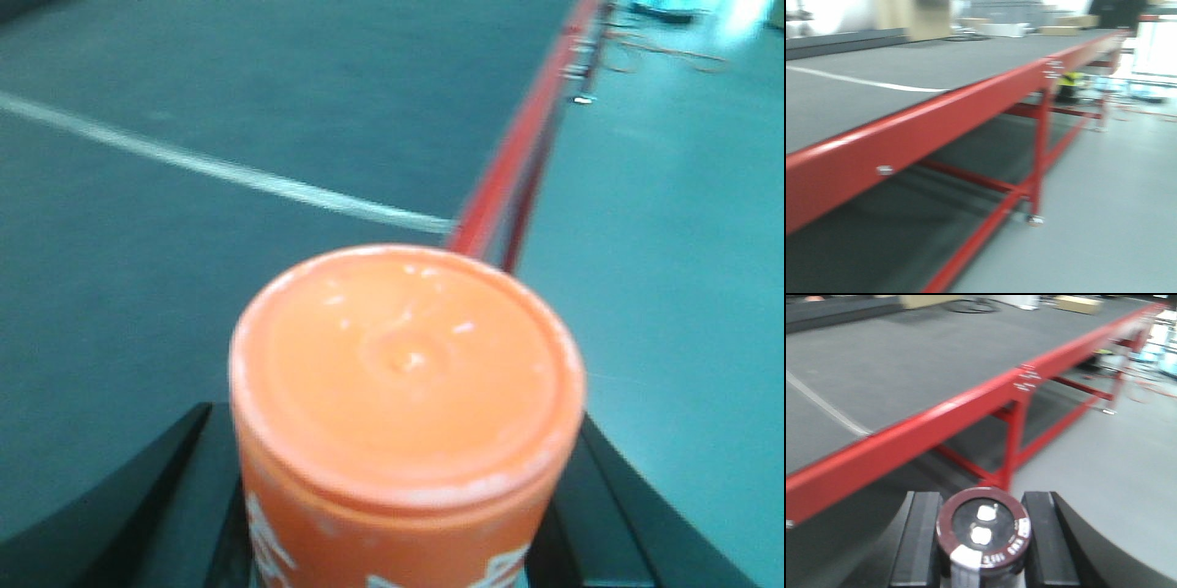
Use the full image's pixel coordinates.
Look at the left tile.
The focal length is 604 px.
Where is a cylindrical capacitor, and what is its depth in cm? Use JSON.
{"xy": [406, 392], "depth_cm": 8.6}
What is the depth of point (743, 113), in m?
2.346
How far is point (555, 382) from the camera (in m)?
0.088
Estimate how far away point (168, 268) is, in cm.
62.4
